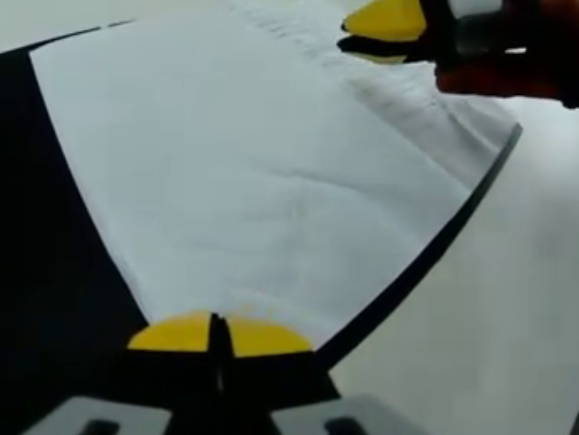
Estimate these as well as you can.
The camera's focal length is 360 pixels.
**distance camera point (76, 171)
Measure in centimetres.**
I'd say 15.3 centimetres.

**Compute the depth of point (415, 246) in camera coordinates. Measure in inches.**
6.7 inches from the camera.

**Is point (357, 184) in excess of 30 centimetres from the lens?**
No.

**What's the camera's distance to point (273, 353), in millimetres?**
Depth: 93 millimetres.

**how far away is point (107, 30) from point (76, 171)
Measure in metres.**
0.180 metres or so.

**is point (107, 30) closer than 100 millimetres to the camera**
No.

